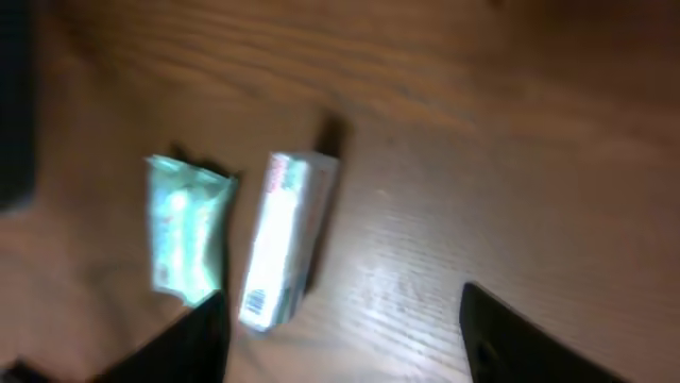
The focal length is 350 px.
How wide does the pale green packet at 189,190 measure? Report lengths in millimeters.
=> 62 mm
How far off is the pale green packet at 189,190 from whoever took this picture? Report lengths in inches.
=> 10.7 in
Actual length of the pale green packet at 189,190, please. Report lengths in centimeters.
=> 11.3 cm
